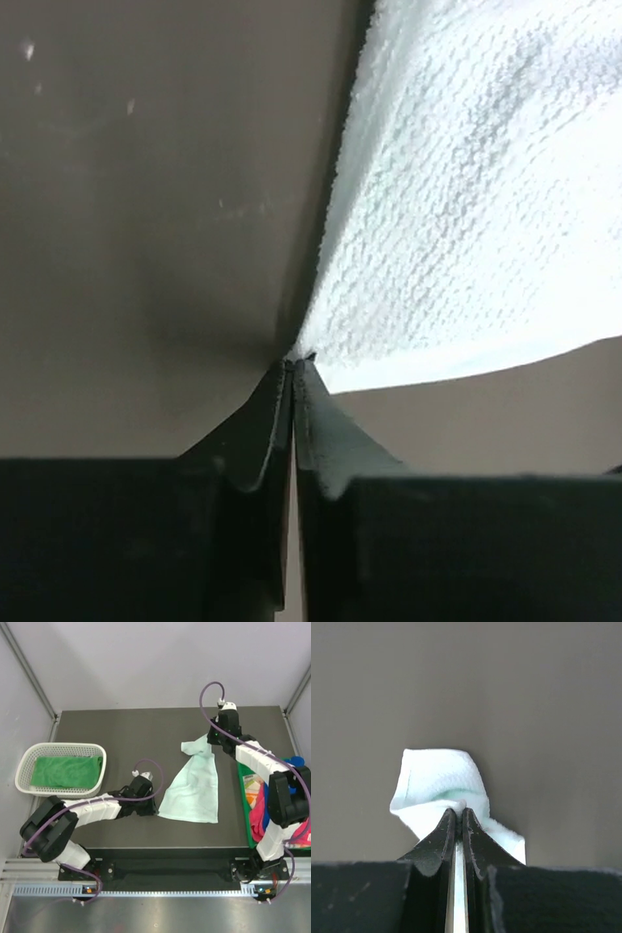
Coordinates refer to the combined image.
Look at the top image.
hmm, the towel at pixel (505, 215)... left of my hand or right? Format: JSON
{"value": "right"}
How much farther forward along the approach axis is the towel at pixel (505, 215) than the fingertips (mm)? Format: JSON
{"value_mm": 51}
